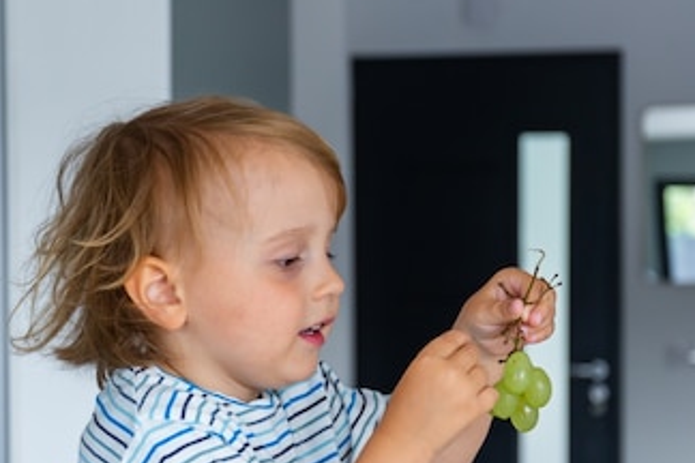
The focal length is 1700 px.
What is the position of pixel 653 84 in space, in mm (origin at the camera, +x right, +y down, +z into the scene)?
(1036, -497, 5858)

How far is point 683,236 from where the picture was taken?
5838 mm

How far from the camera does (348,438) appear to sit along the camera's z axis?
1.43m

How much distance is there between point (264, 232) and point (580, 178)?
15.4ft

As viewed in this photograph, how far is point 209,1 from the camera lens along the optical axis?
2.93 meters

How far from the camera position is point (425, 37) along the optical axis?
593 cm

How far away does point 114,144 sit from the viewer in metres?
1.29

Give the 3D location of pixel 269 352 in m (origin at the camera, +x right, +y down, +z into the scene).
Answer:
(-0.06, 0.09, 1.21)

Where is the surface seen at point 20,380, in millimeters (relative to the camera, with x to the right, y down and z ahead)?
(-500, 227, 2576)

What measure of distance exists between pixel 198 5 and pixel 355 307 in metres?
3.14

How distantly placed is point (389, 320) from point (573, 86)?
1.01m

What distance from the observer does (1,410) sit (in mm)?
2594

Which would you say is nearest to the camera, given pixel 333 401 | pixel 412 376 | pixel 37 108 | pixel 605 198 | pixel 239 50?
pixel 412 376

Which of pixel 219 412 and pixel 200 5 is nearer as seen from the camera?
pixel 219 412

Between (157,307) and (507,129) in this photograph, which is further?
(507,129)

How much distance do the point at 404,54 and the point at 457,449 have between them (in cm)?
457

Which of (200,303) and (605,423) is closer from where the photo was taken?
(200,303)

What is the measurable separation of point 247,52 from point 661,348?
2893mm

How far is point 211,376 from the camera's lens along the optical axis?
126cm

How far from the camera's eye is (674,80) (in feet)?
19.2

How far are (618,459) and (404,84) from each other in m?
1.48

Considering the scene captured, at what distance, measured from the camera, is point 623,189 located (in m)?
5.83

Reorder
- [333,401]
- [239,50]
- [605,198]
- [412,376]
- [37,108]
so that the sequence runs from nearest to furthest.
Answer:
[412,376] < [333,401] < [37,108] < [239,50] < [605,198]
